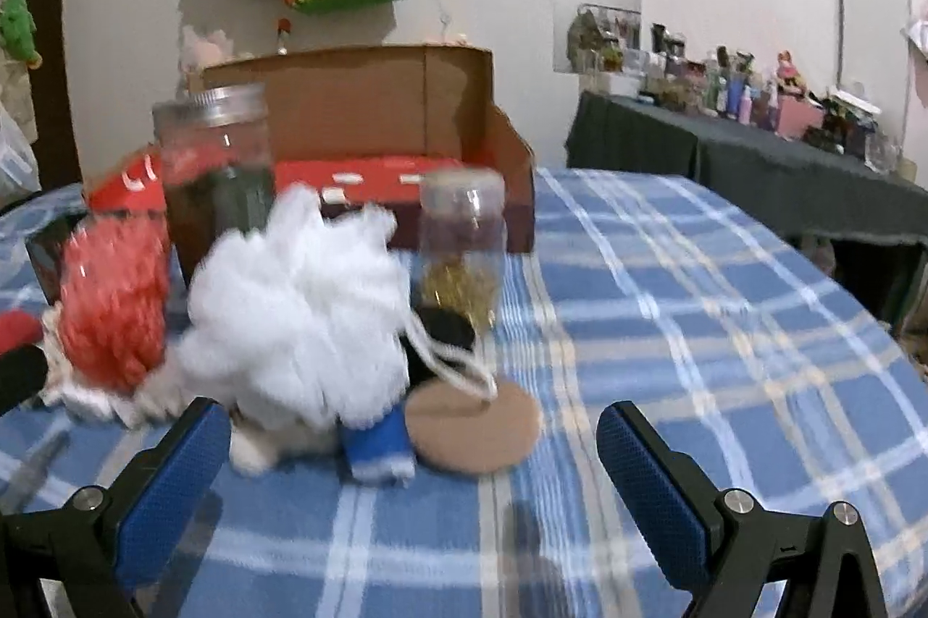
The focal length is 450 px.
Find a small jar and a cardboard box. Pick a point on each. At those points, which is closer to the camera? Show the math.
Small jar: pixel (460, 231), depth ~ 20.4 cm
Cardboard box: pixel (348, 103), depth ~ 50.4 cm
Depths: 20.4 < 50.4
Answer: small jar
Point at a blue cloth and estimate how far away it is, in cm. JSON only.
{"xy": [444, 613], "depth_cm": 10.3}
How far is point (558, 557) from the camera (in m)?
0.117
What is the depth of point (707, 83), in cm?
102.1
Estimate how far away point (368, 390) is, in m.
0.141
